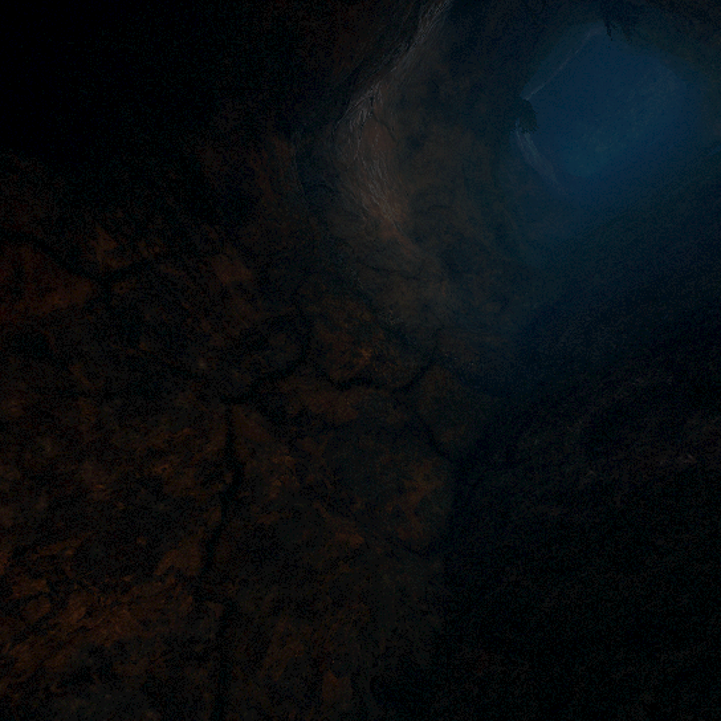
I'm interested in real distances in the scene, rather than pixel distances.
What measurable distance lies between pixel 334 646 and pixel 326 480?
1528mm

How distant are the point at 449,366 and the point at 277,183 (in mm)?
3553

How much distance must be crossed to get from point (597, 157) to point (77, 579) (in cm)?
2773

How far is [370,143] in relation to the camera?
7.31m

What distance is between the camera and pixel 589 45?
1763cm

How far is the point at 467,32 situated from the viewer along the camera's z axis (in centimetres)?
751

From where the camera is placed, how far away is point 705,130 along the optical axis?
1096cm

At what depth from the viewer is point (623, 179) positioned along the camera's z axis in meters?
15.3

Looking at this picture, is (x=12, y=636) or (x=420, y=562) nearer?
(x=12, y=636)

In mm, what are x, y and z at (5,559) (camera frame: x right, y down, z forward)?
(-2286, 1298, 2807)

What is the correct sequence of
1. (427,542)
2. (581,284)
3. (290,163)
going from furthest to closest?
(581,284) → (290,163) → (427,542)

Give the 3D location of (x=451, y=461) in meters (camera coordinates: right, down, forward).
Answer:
(1.12, 1.25, 5.09)

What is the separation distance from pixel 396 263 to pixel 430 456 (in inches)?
135

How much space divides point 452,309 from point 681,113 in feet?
53.6

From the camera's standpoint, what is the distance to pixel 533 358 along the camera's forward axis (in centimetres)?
632

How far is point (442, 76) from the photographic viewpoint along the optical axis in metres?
8.16

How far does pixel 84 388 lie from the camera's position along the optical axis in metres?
3.37

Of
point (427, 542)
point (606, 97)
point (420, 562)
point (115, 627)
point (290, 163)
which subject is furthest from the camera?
point (606, 97)

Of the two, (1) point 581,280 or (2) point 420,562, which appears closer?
(2) point 420,562

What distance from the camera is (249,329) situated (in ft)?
15.5

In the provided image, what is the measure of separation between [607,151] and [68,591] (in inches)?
1094

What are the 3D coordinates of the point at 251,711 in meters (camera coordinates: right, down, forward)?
(-0.78, 2.54, 3.00)

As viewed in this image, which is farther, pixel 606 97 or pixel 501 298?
pixel 606 97
